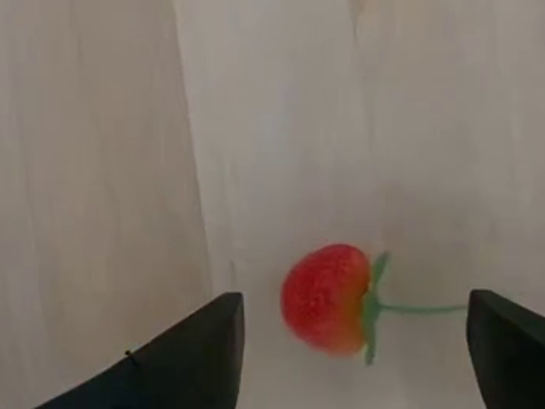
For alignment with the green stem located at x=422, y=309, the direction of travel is right.
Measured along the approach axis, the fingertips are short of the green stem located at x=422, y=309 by 2.3 cm.
